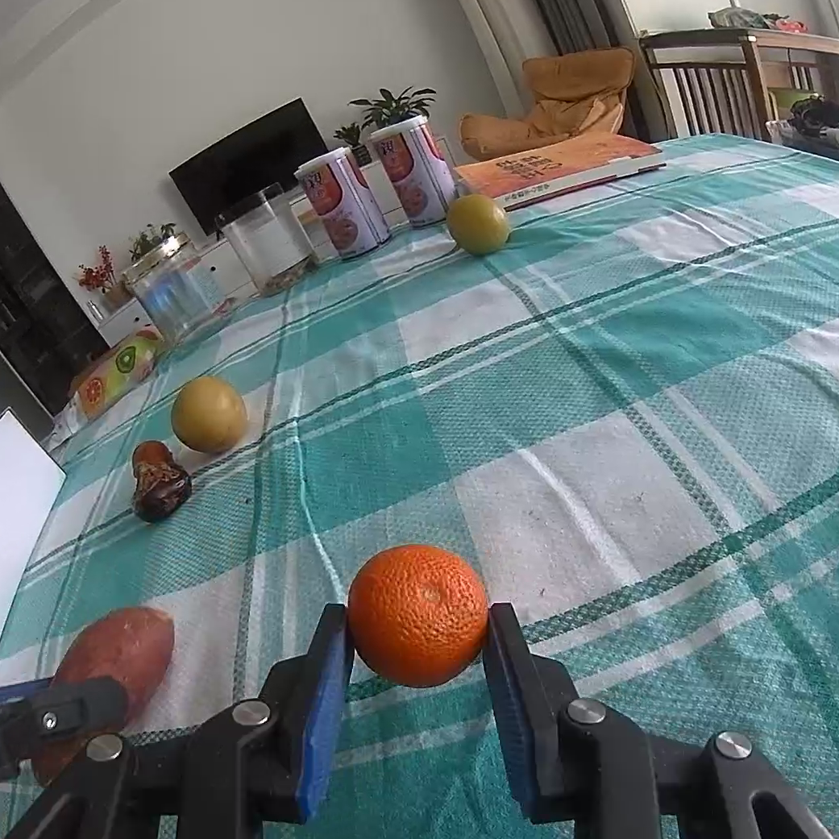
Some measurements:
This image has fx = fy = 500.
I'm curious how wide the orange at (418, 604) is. Approx. 32 mm.
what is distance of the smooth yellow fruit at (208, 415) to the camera Approx. 279 mm.
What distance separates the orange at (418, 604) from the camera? Approx. 106 mm.
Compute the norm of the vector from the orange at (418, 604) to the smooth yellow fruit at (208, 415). Approx. 225 mm.
